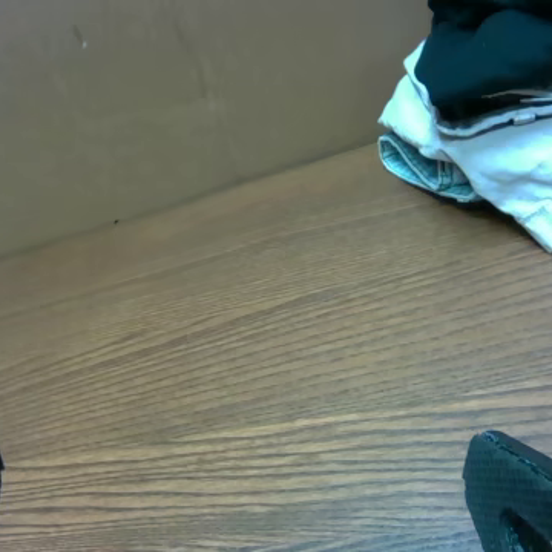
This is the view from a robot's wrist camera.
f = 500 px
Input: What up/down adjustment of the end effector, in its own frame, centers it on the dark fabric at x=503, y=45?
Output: up 73 mm
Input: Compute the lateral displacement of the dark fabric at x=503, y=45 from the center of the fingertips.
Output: right 170 mm
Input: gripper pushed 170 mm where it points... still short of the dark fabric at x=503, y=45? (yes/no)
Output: yes
